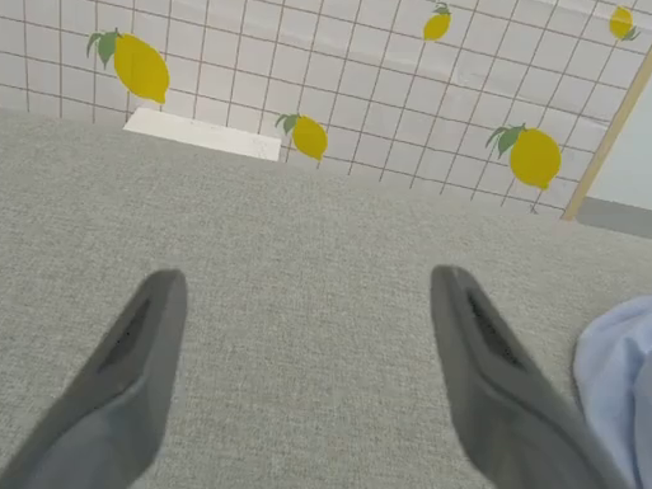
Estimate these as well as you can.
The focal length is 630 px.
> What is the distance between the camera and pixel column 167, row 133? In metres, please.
roughly 0.856 metres
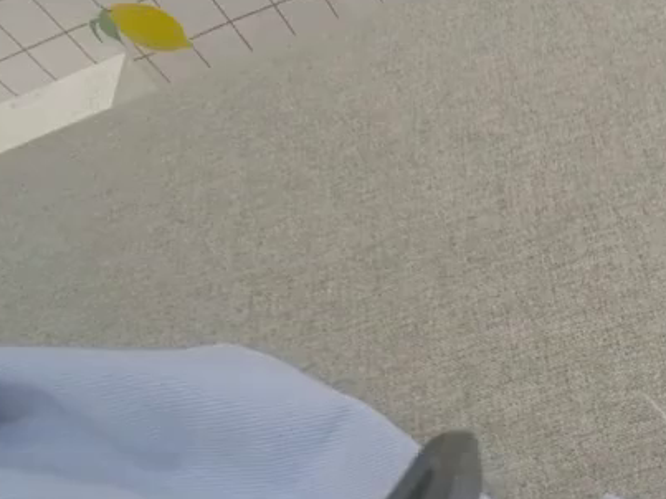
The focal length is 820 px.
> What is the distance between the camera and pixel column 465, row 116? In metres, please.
roughly 0.272 metres
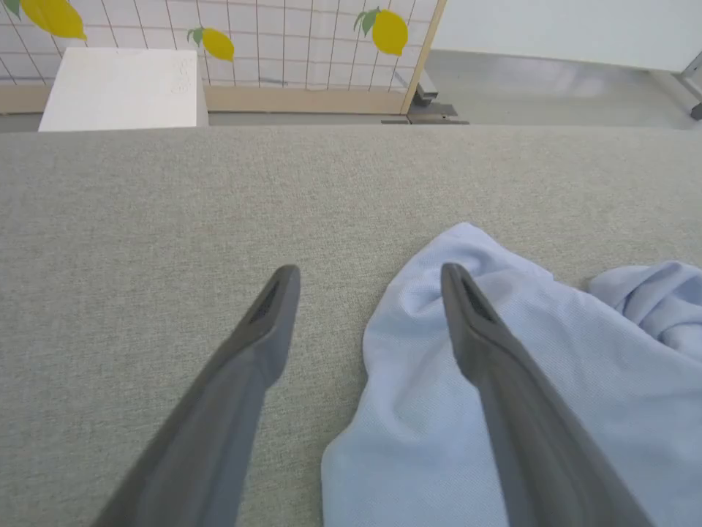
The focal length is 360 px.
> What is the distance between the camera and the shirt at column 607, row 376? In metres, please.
roughly 0.146 metres
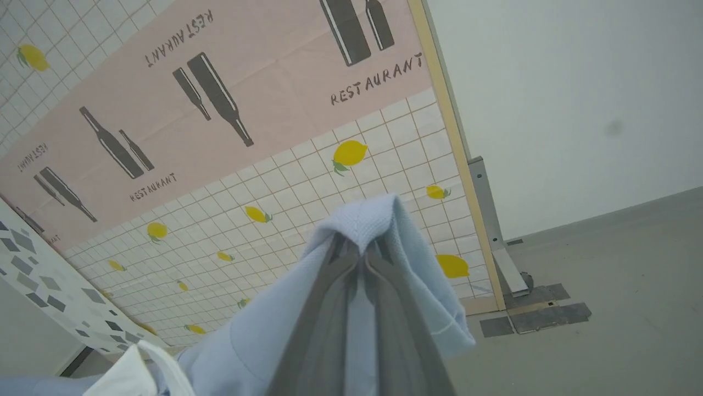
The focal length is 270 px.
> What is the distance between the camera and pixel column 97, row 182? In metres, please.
roughly 0.671 metres
